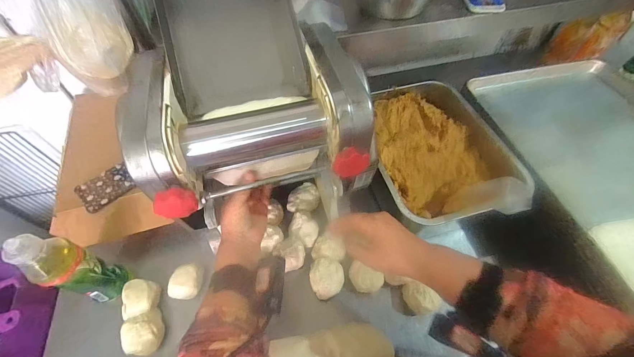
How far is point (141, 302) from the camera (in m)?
0.50
